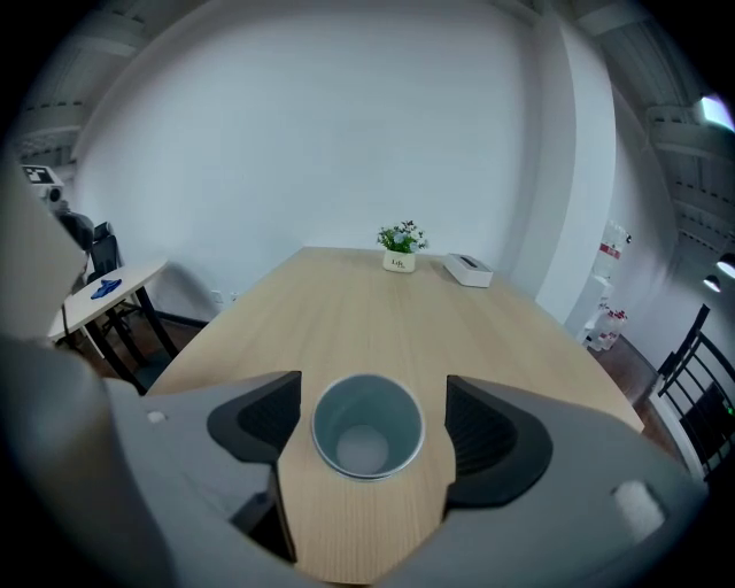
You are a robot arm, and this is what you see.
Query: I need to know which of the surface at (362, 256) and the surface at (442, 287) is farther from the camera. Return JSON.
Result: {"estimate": "surface at (362, 256)"}
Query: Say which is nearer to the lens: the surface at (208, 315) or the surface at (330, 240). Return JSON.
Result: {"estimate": "surface at (330, 240)"}
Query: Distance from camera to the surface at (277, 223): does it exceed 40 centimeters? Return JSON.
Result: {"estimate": true}
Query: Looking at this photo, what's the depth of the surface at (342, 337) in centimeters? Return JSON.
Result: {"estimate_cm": 34.9}
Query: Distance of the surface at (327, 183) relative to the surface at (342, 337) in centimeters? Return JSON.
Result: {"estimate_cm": 75.7}
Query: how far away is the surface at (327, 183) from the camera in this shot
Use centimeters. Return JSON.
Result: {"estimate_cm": 75.2}
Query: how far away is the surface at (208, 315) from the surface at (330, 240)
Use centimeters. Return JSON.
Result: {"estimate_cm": 128.1}
